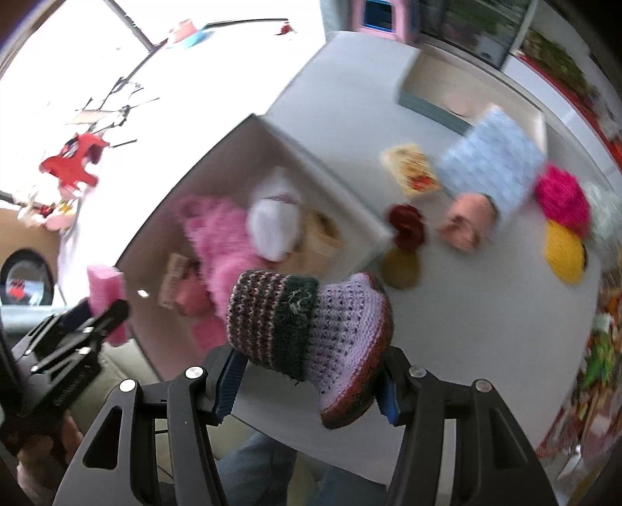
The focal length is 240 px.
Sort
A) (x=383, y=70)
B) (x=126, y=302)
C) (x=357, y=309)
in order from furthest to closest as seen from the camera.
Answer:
(x=383, y=70)
(x=126, y=302)
(x=357, y=309)

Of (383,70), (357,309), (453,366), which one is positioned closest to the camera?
(357,309)

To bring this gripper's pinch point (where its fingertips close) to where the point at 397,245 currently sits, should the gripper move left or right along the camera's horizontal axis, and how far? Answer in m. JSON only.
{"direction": "right", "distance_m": 0.102}

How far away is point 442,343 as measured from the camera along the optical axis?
0.817 feet

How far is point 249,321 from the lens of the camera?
82 millimetres

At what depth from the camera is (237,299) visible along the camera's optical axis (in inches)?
3.34

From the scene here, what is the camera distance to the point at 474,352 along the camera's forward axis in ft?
0.784

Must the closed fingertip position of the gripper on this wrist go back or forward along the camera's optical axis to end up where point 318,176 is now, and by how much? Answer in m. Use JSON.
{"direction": "forward", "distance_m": 0.104}

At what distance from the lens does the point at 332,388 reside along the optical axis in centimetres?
7.4

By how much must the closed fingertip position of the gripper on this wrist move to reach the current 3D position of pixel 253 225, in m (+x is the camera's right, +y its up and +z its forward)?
(-0.049, 0.072, 0.085)

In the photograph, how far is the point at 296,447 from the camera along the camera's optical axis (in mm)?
261

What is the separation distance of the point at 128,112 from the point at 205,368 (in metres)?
2.136

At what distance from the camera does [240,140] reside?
23.7 centimetres

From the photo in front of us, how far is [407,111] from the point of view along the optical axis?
29.1cm

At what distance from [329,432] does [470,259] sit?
0.289m

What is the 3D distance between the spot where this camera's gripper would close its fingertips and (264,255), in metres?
0.106

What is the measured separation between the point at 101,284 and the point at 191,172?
150mm

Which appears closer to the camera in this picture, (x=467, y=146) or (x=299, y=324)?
(x=299, y=324)

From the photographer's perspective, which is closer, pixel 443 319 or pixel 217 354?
pixel 217 354

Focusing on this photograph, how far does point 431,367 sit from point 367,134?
0.324m

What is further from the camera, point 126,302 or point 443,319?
point 443,319

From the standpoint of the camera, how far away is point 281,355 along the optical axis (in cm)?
8.2

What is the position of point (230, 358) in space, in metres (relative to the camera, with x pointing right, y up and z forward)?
(-0.029, -0.036, 0.085)

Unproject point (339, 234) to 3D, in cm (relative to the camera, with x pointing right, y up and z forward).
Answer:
(3.9, 3.5, 27.4)

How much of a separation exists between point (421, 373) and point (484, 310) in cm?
25.8

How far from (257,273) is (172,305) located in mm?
241

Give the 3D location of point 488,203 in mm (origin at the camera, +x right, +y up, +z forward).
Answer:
(216, 72, 214)
